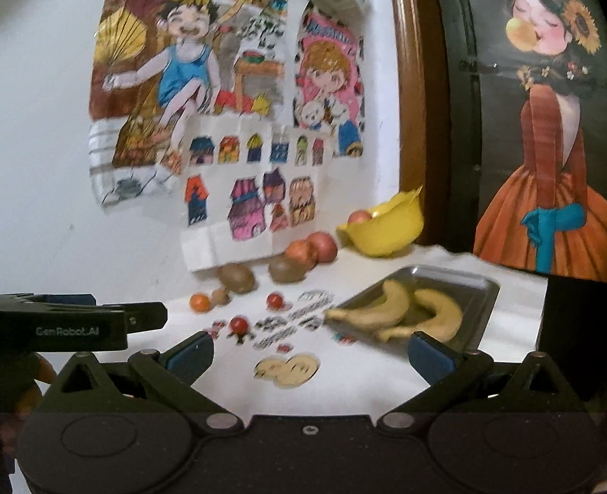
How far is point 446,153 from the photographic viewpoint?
0.848 m

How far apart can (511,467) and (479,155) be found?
101.5 centimetres

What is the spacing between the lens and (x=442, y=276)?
0.543 m

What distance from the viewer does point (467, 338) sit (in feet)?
1.110

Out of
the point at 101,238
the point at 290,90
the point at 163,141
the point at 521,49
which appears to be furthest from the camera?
the point at 521,49

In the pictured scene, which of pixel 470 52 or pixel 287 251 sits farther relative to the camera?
pixel 470 52

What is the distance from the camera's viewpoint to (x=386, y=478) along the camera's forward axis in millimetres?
36

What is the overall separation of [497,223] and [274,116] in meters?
0.776

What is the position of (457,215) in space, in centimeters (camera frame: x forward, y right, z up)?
(91.6, 51.4, 11.1)

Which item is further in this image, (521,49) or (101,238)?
(521,49)

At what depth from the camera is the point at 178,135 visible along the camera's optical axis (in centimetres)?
42.5

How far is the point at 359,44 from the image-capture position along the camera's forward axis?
0.681 m

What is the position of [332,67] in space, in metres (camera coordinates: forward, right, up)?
(0.631, 0.067, 0.430)

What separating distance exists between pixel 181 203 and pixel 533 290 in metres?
0.678

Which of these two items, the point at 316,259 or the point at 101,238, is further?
the point at 316,259

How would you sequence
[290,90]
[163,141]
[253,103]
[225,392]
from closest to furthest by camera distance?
[225,392]
[163,141]
[253,103]
[290,90]

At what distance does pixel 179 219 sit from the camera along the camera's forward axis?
45.7 centimetres

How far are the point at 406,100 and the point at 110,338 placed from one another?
0.839 metres

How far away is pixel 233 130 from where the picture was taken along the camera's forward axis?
486 millimetres

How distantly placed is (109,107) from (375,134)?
26.72 inches

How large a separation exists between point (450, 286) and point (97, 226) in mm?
597

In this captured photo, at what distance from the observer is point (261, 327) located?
397 millimetres

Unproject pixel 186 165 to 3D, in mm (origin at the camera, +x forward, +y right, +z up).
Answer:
(446, -187, 131)
